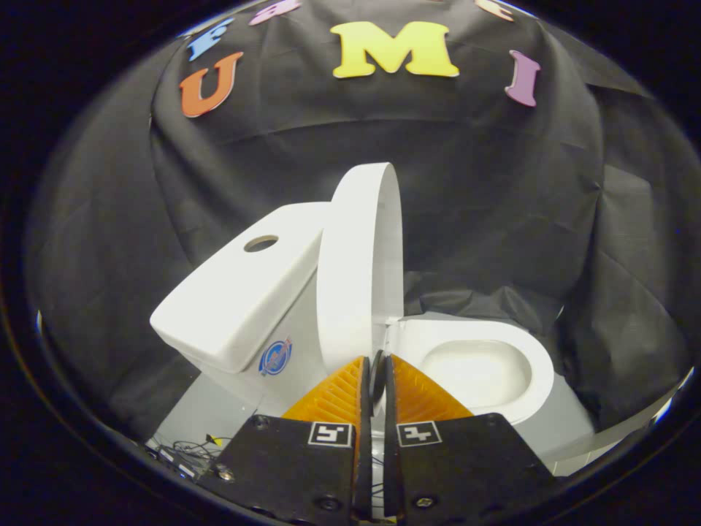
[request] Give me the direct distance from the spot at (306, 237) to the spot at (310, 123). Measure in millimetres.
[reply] Approx. 636 millimetres
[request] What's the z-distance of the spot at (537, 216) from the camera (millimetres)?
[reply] Approx. 761 millimetres
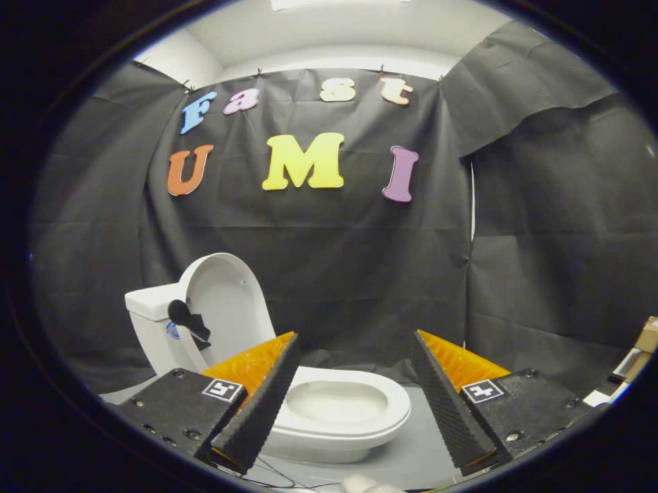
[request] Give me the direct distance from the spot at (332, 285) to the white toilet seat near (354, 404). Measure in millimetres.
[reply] Approx. 690 millimetres
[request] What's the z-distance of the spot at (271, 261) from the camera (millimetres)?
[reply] Approx. 1085 millimetres
